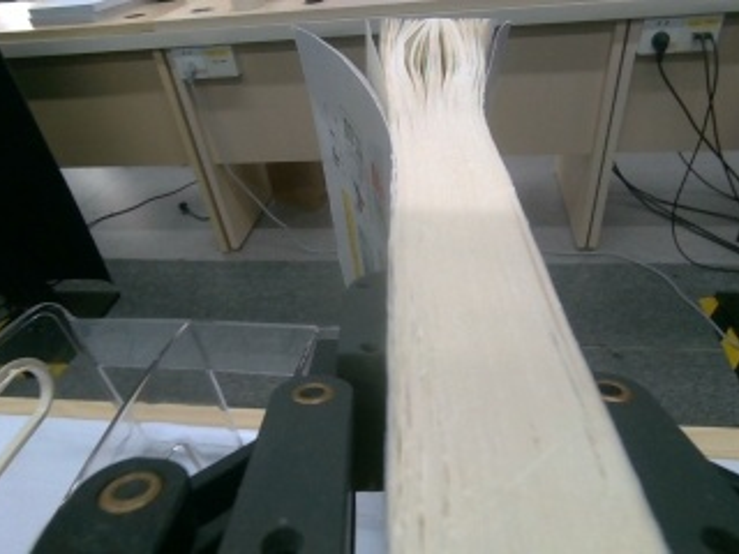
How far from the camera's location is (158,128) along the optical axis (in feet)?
5.02

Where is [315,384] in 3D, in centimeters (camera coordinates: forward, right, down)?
(7.6, -0.8, 1.6)

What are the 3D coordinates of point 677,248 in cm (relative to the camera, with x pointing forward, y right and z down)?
(152.5, 96.3, -9.0)

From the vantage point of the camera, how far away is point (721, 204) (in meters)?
1.67

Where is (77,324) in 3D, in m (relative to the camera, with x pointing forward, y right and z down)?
(0.305, -0.174, 0.028)

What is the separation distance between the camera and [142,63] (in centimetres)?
140.2

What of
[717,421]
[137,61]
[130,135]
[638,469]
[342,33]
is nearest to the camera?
[638,469]

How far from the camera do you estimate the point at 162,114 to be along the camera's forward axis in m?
1.50

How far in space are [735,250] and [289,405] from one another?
1.81 meters

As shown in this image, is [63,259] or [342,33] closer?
[342,33]

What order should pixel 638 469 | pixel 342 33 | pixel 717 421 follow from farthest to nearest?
1. pixel 342 33
2. pixel 717 421
3. pixel 638 469

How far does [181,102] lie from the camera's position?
57.02 inches

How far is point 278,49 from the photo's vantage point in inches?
52.10

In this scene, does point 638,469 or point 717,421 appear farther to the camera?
point 717,421

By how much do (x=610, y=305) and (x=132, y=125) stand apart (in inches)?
58.73

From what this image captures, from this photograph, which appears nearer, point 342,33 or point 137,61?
point 342,33

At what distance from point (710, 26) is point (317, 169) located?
124.1cm

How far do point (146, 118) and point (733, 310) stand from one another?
171.6 centimetres

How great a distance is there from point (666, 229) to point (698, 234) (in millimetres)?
94

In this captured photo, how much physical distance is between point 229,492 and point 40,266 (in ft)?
5.43

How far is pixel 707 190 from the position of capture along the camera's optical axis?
5.739 ft

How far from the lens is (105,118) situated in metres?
1.53

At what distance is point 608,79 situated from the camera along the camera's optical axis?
1.23m
